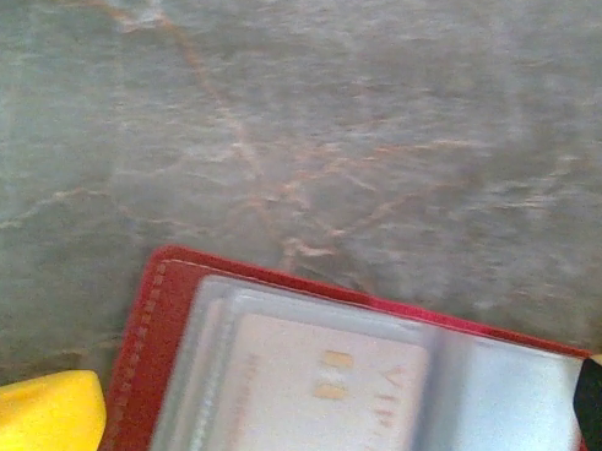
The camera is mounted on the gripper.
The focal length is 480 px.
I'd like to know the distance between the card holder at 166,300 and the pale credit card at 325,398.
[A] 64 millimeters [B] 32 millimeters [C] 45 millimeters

[C] 45 millimeters

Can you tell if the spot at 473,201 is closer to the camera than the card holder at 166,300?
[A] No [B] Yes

[A] No

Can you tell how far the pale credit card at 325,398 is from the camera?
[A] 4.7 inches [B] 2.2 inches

[A] 4.7 inches

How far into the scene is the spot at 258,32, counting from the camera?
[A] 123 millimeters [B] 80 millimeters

[A] 123 millimeters

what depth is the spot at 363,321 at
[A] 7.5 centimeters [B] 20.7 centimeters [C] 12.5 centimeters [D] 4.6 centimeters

[C] 12.5 centimeters

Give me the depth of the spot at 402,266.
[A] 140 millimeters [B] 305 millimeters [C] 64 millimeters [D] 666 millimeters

[A] 140 millimeters

